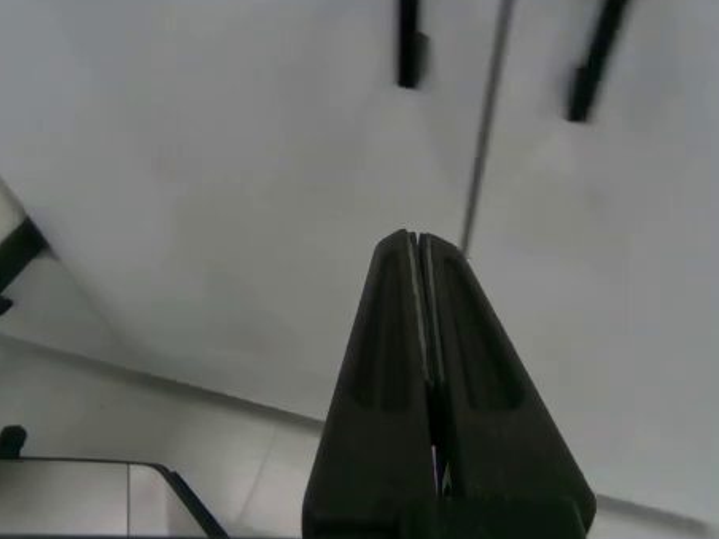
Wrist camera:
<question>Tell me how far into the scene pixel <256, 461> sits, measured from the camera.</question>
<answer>About 0.702 m from the camera.</answer>
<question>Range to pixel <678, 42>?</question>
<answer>The camera is 0.193 m from pixel <678, 42>.</answer>
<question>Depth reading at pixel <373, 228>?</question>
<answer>0.331 m, roughly.</answer>
